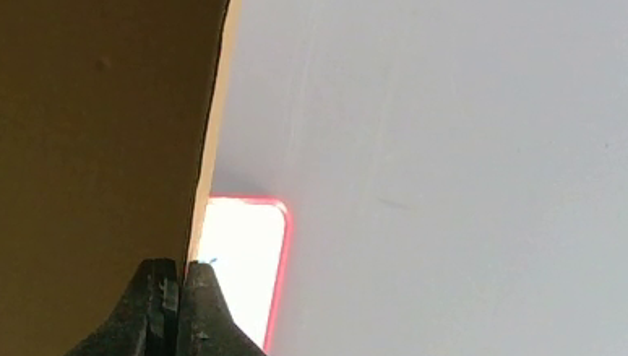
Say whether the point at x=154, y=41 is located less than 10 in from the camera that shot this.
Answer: Yes.
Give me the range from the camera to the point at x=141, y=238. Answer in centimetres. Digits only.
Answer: 17.4
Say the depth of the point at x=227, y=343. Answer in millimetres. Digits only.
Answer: 93
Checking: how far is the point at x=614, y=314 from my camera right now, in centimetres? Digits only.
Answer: 57.9
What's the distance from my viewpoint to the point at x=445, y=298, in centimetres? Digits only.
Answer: 57.6
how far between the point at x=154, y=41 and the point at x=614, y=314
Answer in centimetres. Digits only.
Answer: 51.0
